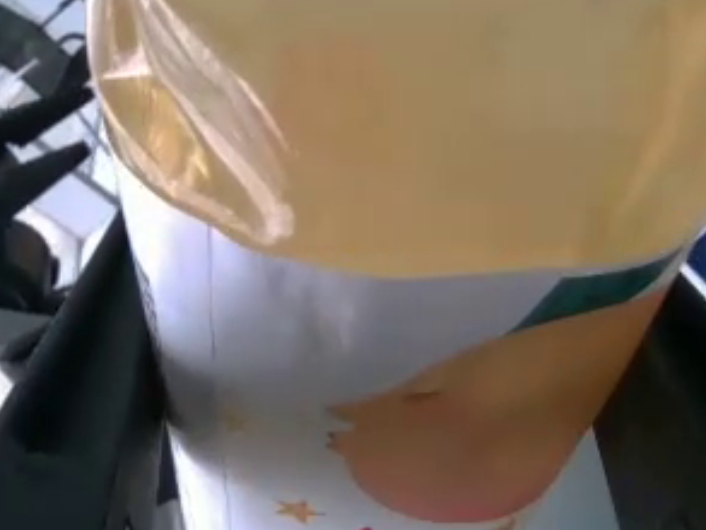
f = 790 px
Operator: depth from camera for the surface at (104,379)
[cm]
Robot: 8.8
Operator: Measure the straight-line distance from the surface at (112,268) to the surface at (104,379). [cm]
Robot: 1.9
Operator: Please determine how far apart the surface at (434,507) and the surface at (97,405) are. [cm]
Robot: 4.3
Operator: From where this photo was taken, how far away is the surface at (434,507) (cm)?
Robot: 9.9
Operator: Tell me the distance from the viewpoint to the surface at (63,405). [cm]
Robot: 8.5
Operator: The surface at (413,444) to the surface at (63,405), how far (cm)?
Robot: 3.8
